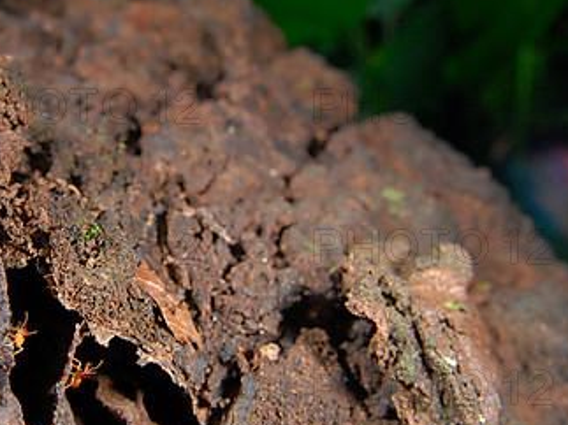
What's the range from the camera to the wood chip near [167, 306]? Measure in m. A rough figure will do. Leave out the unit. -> 0.22
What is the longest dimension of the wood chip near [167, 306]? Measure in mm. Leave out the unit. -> 16
